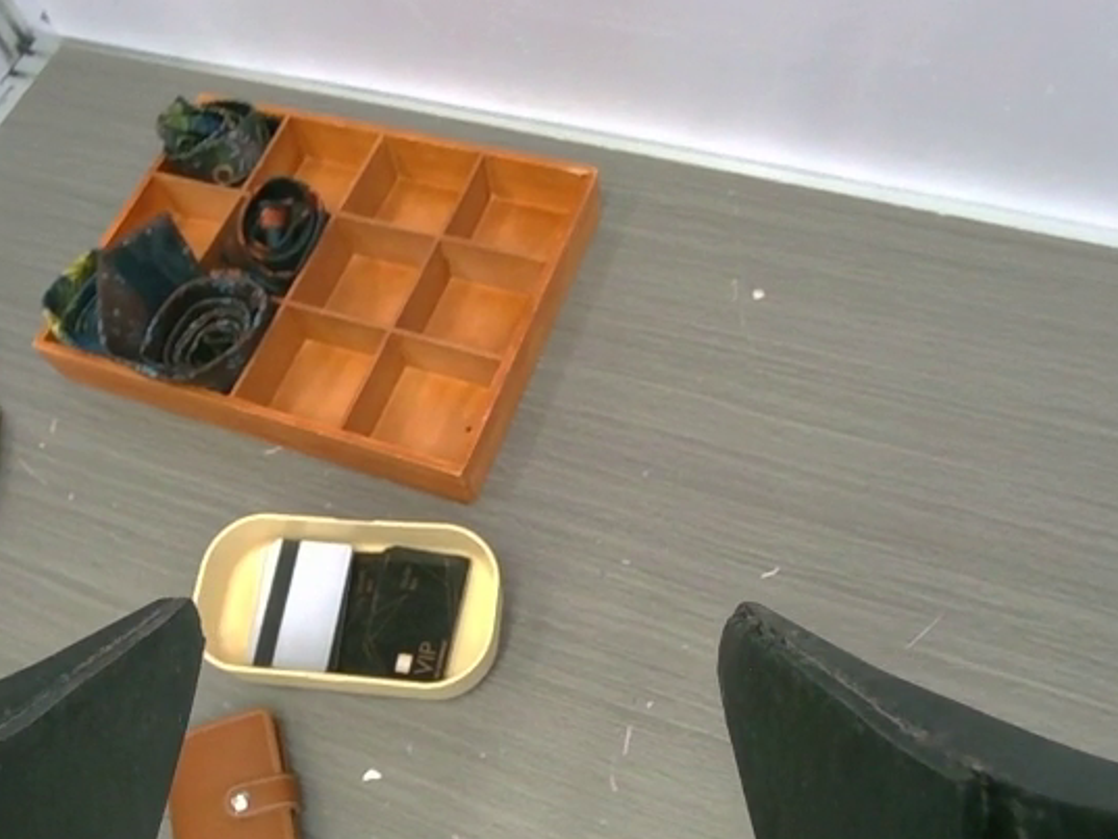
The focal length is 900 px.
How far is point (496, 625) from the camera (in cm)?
54.3
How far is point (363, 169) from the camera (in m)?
0.68
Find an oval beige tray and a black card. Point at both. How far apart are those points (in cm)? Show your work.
Oval beige tray: pixel (225, 592), depth ~ 58.4 cm
Black card: pixel (404, 592), depth ~ 57.3 cm
Offset across the image ~ 11.7 cm
Depth offset = 58.4 - 57.3 = 1.1 cm
Total distance = sqrt(offset across the image**2 + depth offset**2) = sqrt(11.7**2 + 1.1**2) = 11.8 cm
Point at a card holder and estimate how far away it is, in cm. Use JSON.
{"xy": [232, 800], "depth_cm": 51.8}
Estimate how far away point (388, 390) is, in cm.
63.6
